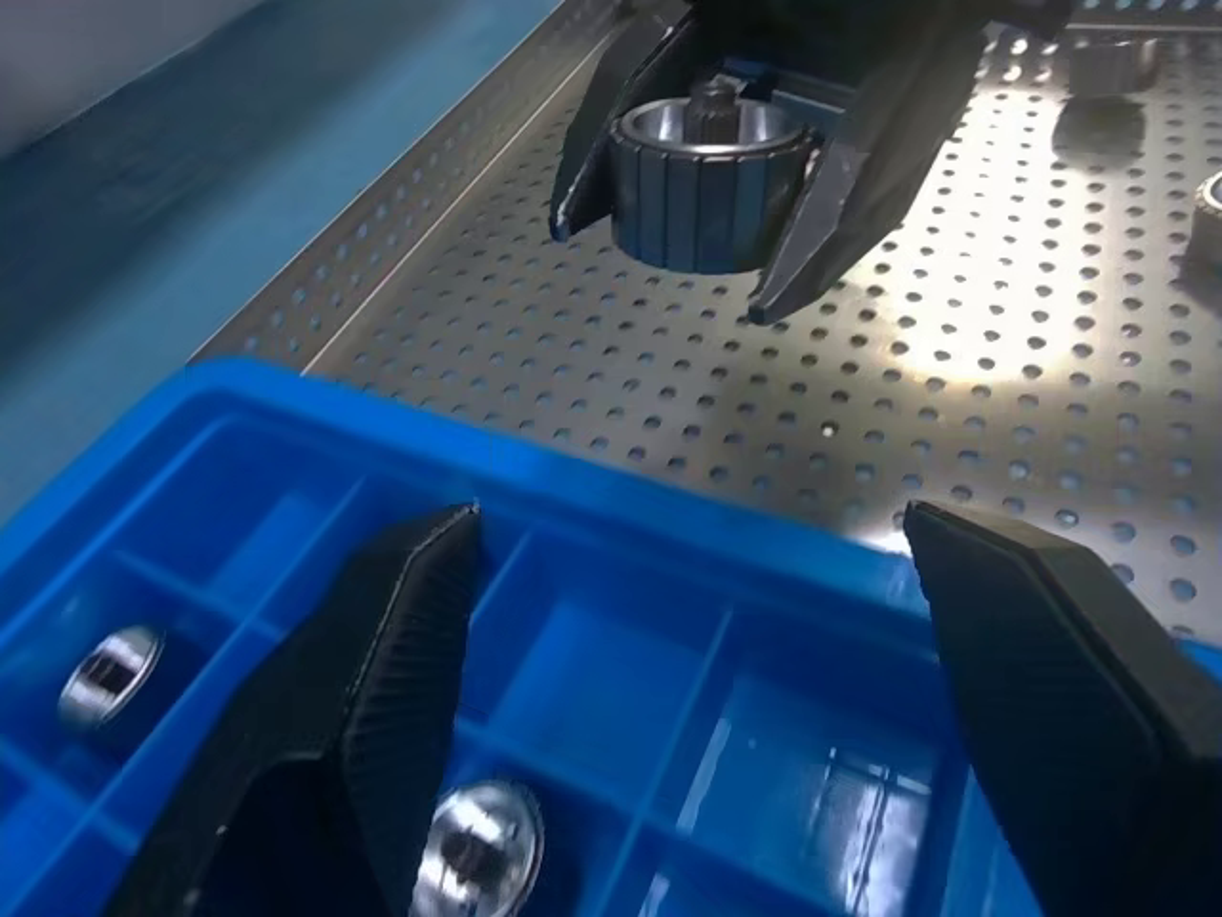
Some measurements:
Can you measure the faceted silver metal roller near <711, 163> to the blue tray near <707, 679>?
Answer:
111 millimetres
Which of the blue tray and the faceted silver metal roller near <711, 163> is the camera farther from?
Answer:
the blue tray
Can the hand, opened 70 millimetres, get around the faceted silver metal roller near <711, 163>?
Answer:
yes
